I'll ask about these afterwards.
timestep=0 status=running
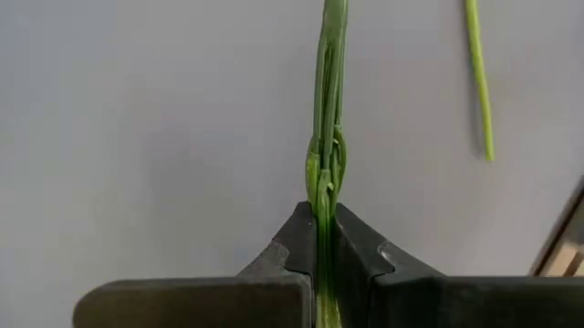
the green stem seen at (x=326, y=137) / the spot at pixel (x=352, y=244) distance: 4 cm
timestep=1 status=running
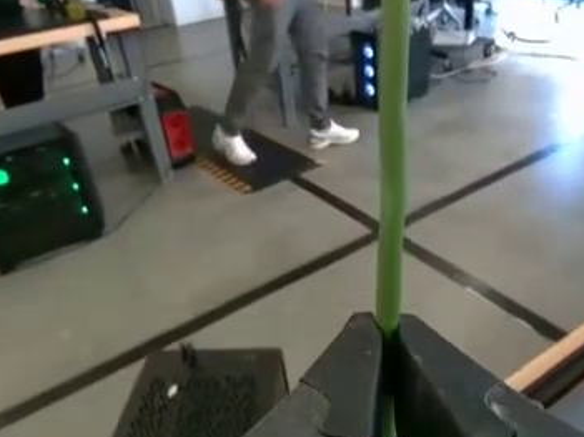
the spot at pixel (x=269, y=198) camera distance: 265 cm
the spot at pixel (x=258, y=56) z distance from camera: 266 cm
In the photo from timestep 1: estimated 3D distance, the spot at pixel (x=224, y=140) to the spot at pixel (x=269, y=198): 51 cm
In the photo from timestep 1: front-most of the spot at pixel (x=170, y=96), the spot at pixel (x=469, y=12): the spot at pixel (x=170, y=96)
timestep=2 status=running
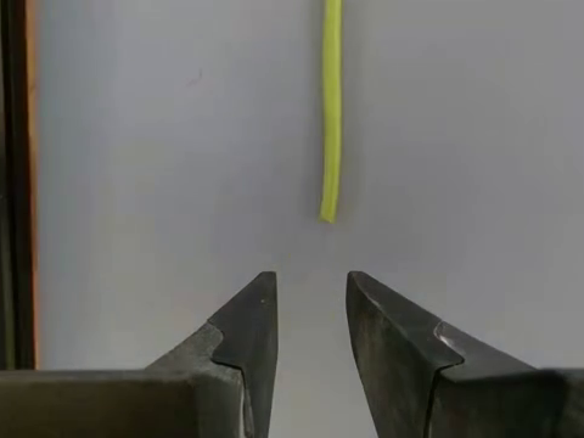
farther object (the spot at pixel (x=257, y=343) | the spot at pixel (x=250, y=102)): the spot at pixel (x=250, y=102)
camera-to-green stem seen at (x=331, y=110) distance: 10 cm
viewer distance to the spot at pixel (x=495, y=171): 10 cm
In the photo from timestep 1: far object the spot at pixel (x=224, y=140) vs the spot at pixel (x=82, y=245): the spot at pixel (x=224, y=140)
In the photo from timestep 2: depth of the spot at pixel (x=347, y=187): 11 cm
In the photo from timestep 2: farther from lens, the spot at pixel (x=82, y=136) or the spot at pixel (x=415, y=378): the spot at pixel (x=82, y=136)
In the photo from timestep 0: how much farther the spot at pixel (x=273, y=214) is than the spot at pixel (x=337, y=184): 6 cm
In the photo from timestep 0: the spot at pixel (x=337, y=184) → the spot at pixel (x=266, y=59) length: 7 cm
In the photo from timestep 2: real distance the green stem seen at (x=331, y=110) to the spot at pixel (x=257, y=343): 6 cm
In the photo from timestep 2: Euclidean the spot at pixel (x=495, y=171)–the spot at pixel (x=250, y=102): 7 cm
